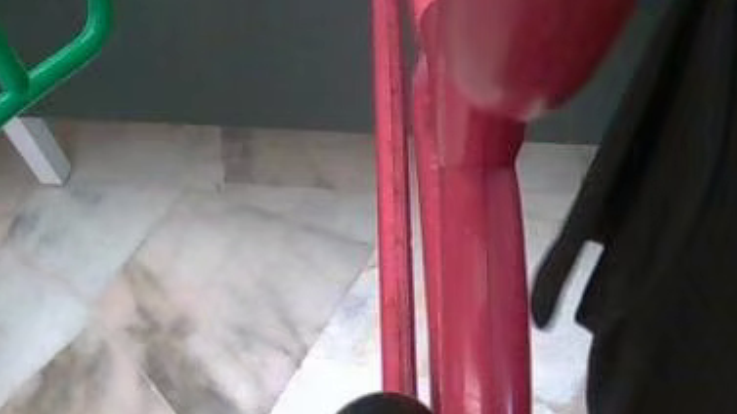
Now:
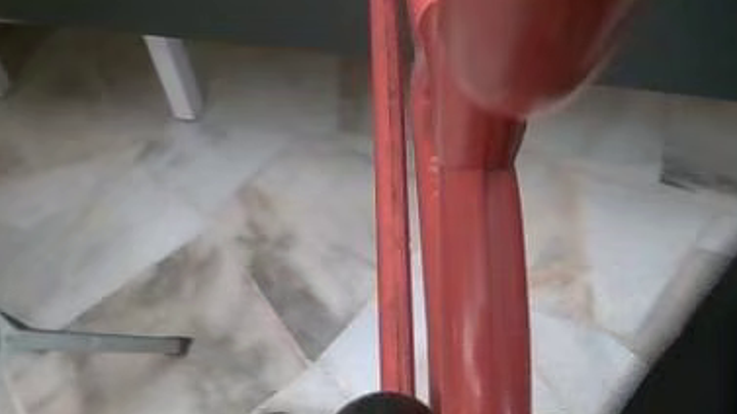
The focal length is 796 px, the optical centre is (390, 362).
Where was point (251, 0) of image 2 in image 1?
[93, 76]
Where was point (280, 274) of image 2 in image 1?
[179, 369]
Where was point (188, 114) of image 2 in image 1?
[54, 177]
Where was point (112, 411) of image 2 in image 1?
out of view
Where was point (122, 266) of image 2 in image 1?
[0, 378]
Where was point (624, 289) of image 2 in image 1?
[557, 350]
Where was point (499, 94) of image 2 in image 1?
on the gripper
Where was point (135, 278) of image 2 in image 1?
[18, 392]
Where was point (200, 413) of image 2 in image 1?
out of view
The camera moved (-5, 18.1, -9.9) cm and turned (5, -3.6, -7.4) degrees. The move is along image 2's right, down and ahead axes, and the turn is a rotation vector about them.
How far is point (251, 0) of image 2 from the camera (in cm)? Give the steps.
Match in image 1: (93, 76)
Lens distortion: small
Without the rotation = (93, 76) rotated by (-5, 3.6, 7.4) degrees = (189, 126)
Parallax in y = 126 − 0 = 126 px
Pixels from centre = 126 − 362 = -236 px
Depth = (focal length × move down − pixels from centre × move ahead) / parallax = (796 × 18.1 − (-236) × (-9.9)) / 126 = (14407.6 − 2336.4) / 126 = 12071.2 / 126 = 95.8 cm
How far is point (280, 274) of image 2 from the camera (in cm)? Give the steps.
Match in image 1: (179, 369)
Lens distortion: small
Without the rotation = (179, 369) rotated by (-5, 3.6, 7.4) degrees = (227, 414)
Parallax in y = 414 − 274 = 140 px
Pixels from centre = 414 − 362 = 52 px
Depth = (focal length × move down − pixels from centre × move ahead) / parallax = (796 × 18.1 − 52 × (-9.9)) / 140 = (14407.6 − (-514.8)) / 140 = 14922.4 / 140 = 106.6 cm
